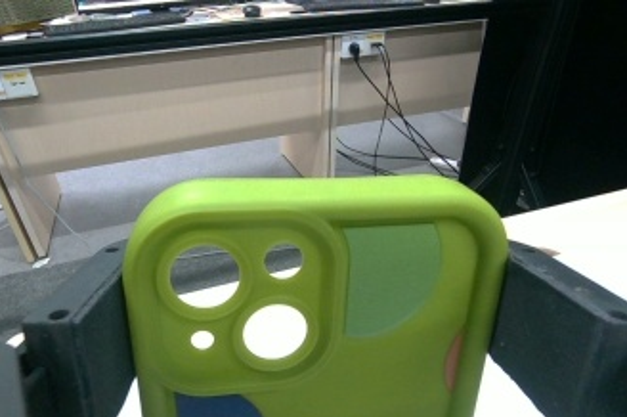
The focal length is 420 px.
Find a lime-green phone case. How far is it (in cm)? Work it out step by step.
Pixel: (362, 393)
Endpoints: (129, 317), (494, 317)
Size in the image = 494 - 129 = 365 px
Actual size ~ 7.5 cm
Depth = focal length * actual size / size in the image = 420 * 7.5 / 365 = 8.6 cm
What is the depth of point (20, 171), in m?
1.39
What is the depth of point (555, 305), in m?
0.07
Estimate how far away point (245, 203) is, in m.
0.08
